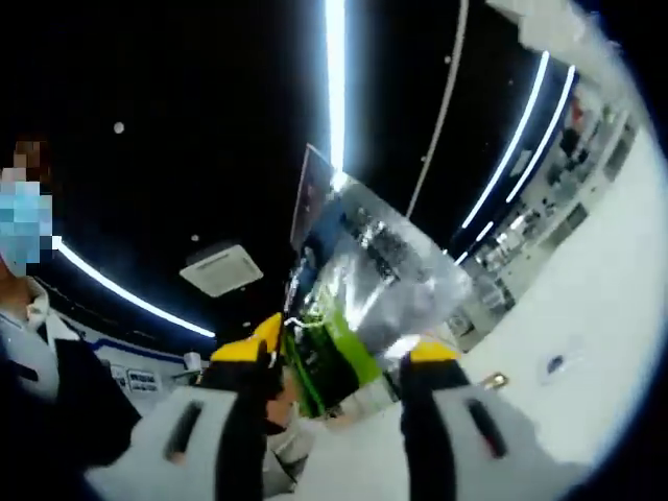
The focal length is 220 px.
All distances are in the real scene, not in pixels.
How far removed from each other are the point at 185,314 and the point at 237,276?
5.358 feet

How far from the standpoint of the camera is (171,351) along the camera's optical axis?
13.813 feet

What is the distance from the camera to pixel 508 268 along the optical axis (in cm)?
222.0

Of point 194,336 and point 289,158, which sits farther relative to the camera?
point 194,336

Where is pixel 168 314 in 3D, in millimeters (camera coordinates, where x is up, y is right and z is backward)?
(-1191, -2895, -2919)

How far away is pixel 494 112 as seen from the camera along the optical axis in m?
2.432

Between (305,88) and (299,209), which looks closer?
(299,209)

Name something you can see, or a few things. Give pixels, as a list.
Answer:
- shiny silver packet (365, 282)
- shiny green-and-silver pouch (360, 304)

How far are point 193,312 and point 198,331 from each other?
2.927 feet

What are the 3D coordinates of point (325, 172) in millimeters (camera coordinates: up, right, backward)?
(261, -27, -737)

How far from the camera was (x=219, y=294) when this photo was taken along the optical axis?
307.3 cm

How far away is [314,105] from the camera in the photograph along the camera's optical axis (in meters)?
1.645

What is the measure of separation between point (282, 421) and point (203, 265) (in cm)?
268.2

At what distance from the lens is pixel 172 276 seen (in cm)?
240.1

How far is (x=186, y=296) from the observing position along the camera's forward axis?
2.885 meters

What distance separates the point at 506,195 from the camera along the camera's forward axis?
159.74 inches

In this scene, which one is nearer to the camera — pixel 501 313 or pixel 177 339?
pixel 501 313

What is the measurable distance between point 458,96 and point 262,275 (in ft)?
12.827
